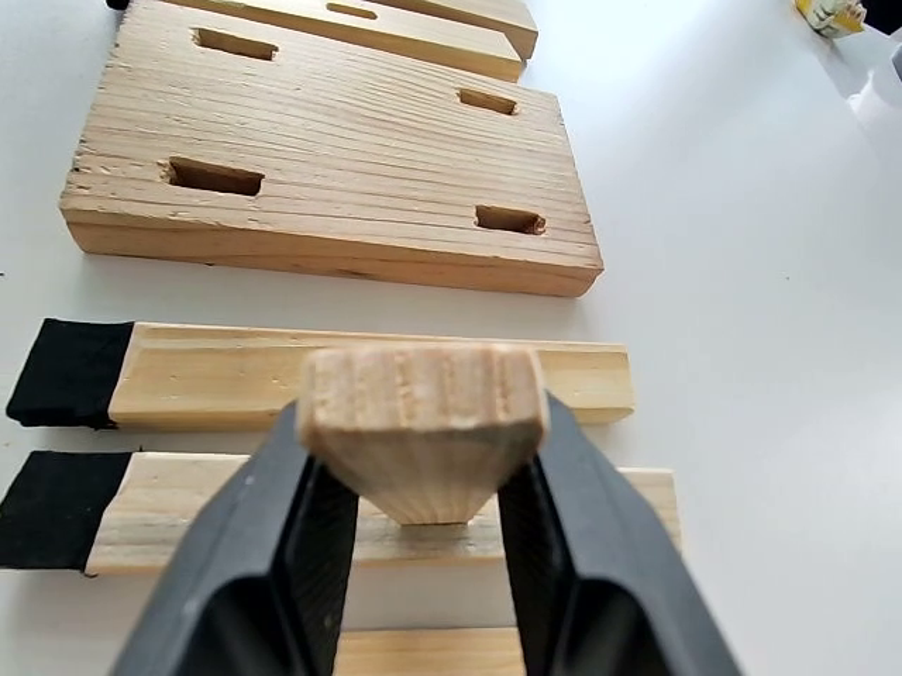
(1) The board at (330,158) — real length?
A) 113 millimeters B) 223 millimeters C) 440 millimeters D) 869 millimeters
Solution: B) 223 millimeters
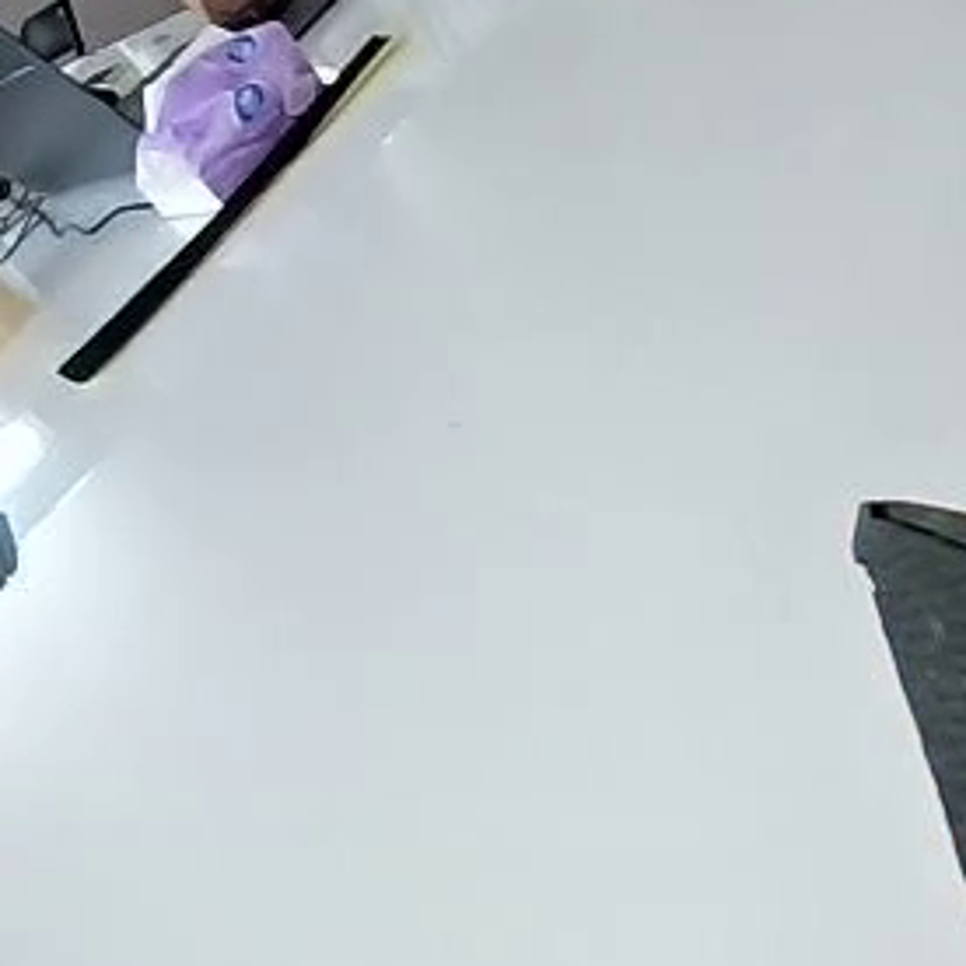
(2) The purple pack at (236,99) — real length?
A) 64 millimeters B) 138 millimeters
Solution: B) 138 millimeters
